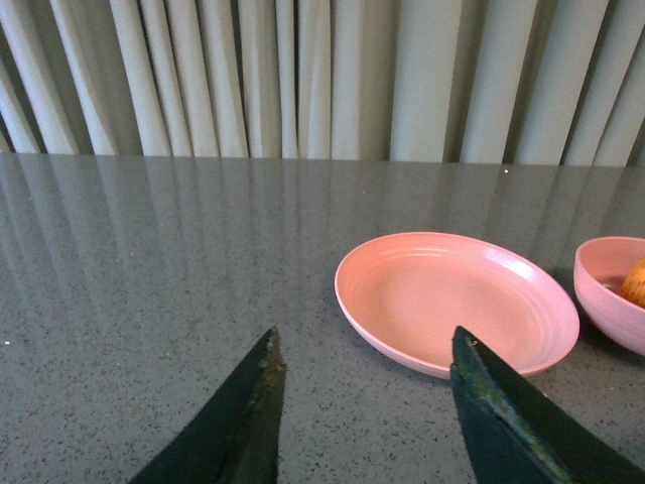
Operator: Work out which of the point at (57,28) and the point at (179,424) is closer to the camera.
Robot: The point at (179,424) is closest.
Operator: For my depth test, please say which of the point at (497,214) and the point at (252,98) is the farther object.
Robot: That would be the point at (252,98).
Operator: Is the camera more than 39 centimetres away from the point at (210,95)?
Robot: yes
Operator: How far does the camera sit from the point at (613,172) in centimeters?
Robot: It's roughly 69.7 centimetres from the lens.
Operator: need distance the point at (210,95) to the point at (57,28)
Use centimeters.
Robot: About 25.3 centimetres.
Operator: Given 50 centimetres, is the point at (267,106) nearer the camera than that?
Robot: no
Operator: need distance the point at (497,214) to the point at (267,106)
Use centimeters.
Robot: 41.0 centimetres or so.
